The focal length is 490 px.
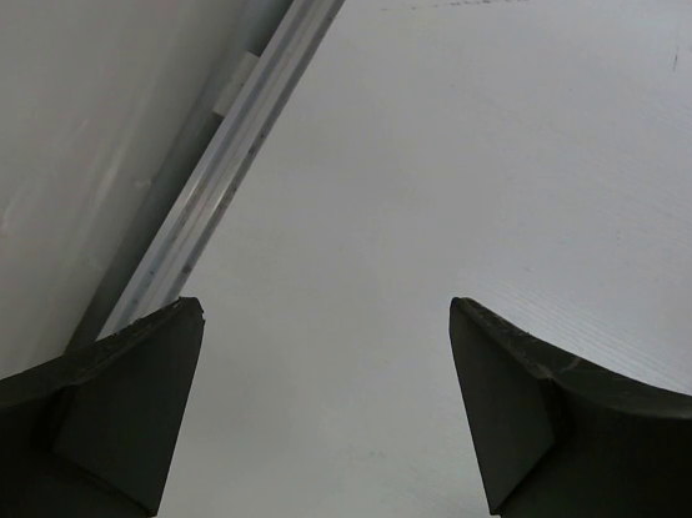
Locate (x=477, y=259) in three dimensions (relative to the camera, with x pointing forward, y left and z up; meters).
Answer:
(0.406, -0.109, 0.000)

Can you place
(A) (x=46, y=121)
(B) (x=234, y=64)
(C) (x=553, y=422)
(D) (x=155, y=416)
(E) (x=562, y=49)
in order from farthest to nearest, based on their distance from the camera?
(B) (x=234, y=64) > (E) (x=562, y=49) > (A) (x=46, y=121) > (D) (x=155, y=416) > (C) (x=553, y=422)

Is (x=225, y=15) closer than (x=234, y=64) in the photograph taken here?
Yes

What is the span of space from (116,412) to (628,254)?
1.374 ft

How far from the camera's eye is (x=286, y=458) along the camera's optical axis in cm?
38.1

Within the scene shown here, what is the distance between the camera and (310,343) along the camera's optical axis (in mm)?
396

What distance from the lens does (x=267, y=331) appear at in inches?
15.69

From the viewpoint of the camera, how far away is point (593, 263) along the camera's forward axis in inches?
15.90

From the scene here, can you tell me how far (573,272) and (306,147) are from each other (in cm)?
24.8

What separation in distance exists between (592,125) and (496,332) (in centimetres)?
38.8

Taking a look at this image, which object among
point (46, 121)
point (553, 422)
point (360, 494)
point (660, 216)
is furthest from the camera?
point (660, 216)

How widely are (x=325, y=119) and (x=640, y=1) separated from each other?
309 millimetres

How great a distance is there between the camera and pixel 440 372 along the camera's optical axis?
39.1 centimetres

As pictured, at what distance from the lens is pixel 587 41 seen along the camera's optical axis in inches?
17.25

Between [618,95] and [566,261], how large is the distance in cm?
16.0

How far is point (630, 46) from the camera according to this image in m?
0.437

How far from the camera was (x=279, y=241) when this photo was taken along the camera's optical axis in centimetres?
41.2

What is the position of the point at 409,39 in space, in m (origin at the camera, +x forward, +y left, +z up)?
(0.442, -0.057, 0.200)

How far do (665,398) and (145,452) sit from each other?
0.101 metres

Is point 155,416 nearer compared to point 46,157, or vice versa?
point 155,416

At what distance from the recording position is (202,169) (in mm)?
444

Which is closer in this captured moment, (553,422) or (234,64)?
(553,422)

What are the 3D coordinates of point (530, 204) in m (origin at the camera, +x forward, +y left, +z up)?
(0.414, -0.156, 0.046)
